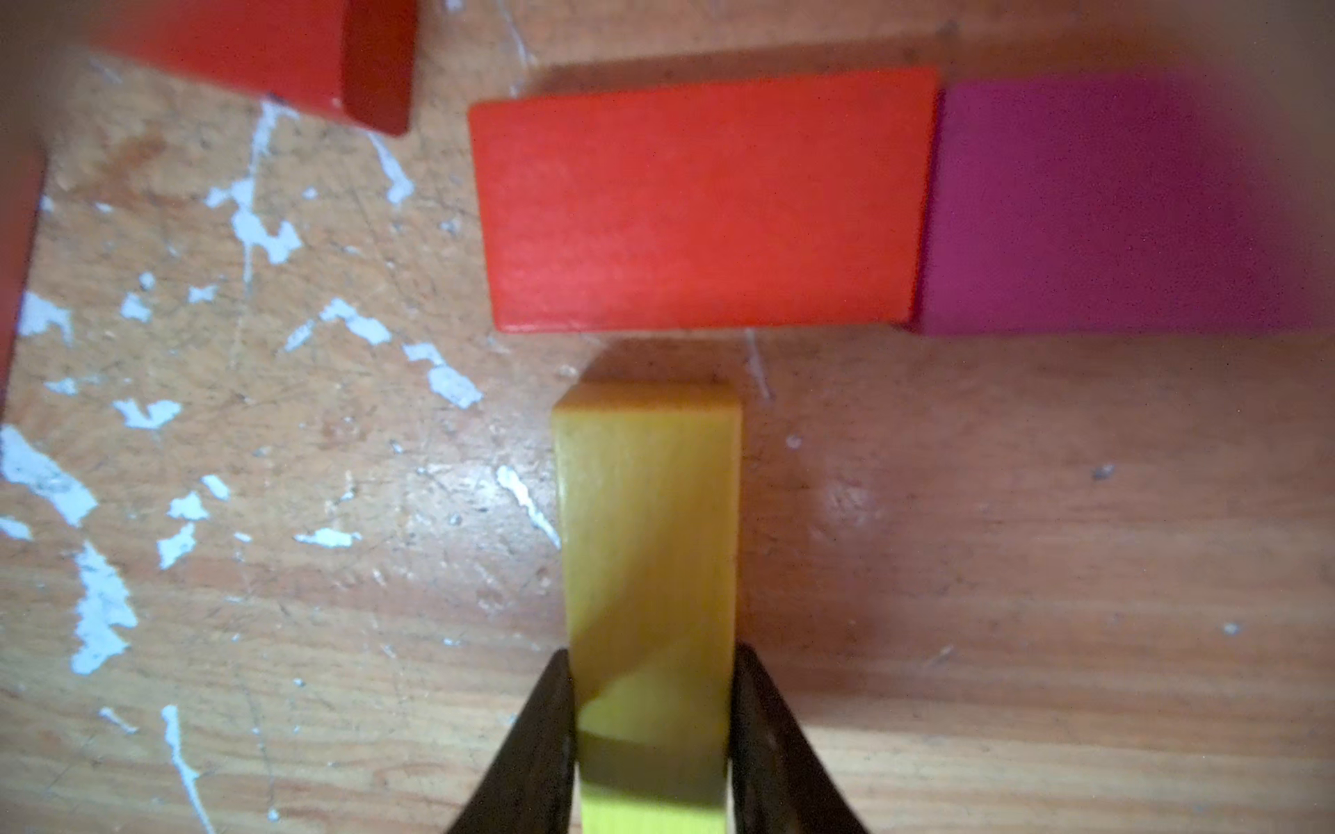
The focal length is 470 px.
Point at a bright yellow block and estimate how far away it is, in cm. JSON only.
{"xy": [646, 441], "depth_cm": 6.9}
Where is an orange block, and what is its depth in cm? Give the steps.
Pixel: (730, 203)
Edges: (482, 224), (925, 194)
Size in the image = √((925 - 482)² + (224 - 194)²) = 444 px
True size ≈ 5.8 cm
Distance = focal length × true size / size in the image = 470 × 5.8 / 444 = 6.1 cm
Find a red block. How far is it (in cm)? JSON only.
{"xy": [322, 53], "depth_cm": 6.0}
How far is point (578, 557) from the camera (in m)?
0.074
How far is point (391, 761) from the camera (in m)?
0.115
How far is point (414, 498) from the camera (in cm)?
9.4
